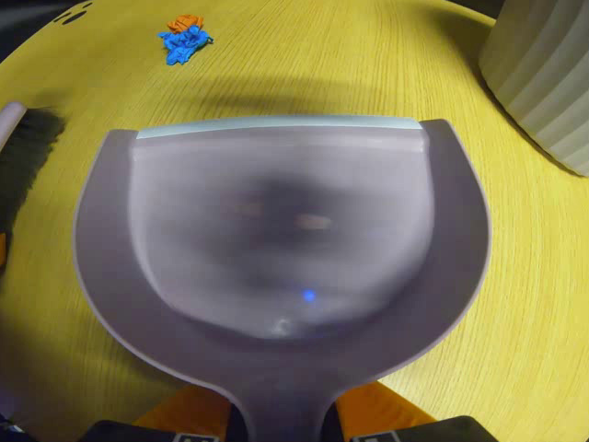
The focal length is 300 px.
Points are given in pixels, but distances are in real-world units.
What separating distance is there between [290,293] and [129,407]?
127 millimetres

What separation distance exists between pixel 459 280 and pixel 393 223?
2.00 inches

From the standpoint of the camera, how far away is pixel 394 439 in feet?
0.19

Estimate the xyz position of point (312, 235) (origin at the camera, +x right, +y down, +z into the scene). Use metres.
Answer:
(0.009, 0.008, 0.151)

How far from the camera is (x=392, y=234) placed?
151mm

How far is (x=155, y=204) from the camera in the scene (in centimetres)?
15.6

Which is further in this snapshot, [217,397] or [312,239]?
[312,239]

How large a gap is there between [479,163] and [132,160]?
23.2cm

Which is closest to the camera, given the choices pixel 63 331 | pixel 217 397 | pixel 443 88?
pixel 217 397

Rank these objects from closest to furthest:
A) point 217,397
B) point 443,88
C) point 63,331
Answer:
1. point 217,397
2. point 63,331
3. point 443,88

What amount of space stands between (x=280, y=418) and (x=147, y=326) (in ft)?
0.24

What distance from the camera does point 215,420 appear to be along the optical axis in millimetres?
78

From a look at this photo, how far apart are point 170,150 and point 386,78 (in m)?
0.17

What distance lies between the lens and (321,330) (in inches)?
5.36

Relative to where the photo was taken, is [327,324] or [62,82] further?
[62,82]

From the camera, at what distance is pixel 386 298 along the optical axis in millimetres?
140

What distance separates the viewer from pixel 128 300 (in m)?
0.12

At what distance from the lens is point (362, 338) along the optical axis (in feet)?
0.42

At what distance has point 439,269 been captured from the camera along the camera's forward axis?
133 millimetres

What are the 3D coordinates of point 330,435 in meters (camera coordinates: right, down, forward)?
(0.013, 0.080, 0.073)

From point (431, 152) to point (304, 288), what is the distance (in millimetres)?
116

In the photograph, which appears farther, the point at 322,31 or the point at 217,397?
the point at 322,31

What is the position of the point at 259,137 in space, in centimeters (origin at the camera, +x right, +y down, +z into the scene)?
(-1.9, -5.4, 16.1)
